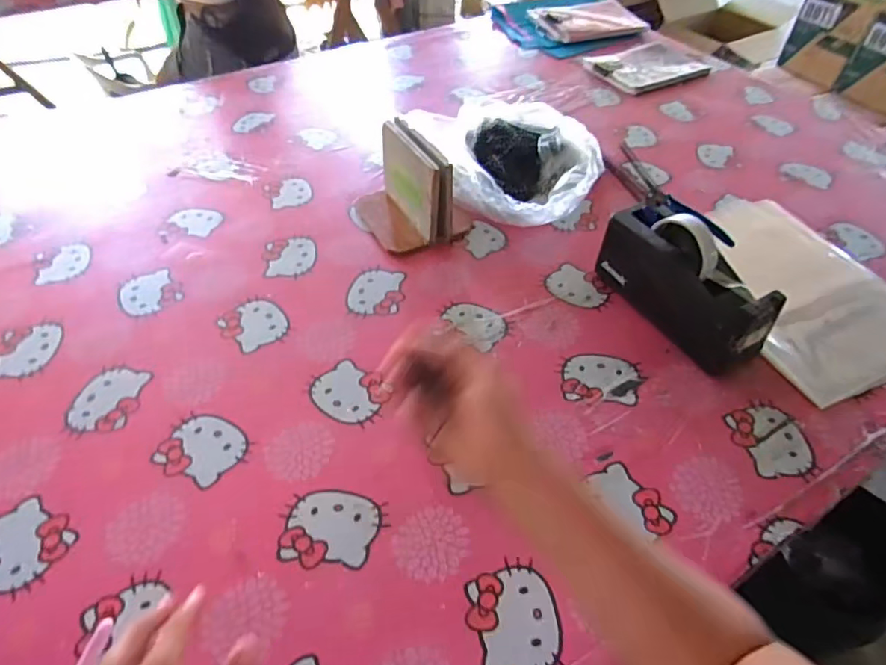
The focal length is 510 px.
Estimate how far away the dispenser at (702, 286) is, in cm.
59.3
